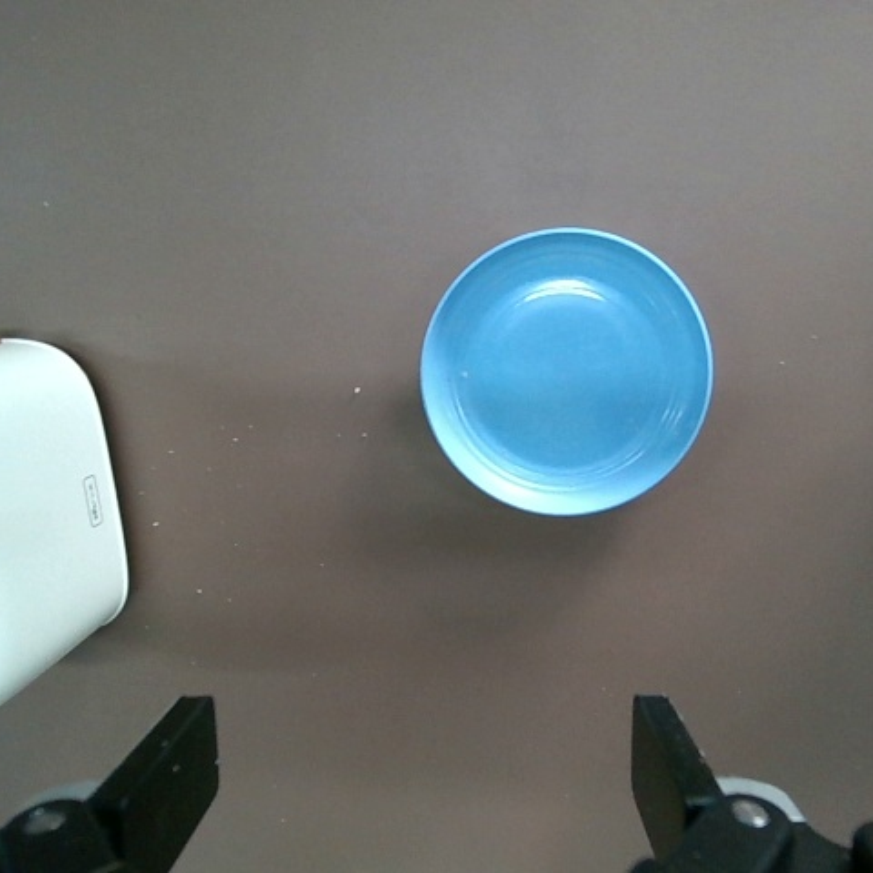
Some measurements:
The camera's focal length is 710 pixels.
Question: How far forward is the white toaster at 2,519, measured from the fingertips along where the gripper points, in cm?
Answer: The white toaster at 2,519 is 25.8 centimeters ahead.

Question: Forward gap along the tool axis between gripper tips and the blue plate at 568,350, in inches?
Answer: 13.5 inches from the fingertips.

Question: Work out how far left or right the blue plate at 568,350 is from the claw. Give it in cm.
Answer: Probably 7.8 centimeters to the right.

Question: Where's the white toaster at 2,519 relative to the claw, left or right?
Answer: Left, no doubt.

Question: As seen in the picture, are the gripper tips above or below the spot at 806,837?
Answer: The gripper tips appear above the spot at 806,837 in the picture.

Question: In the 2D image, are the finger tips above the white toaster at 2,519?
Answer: No.

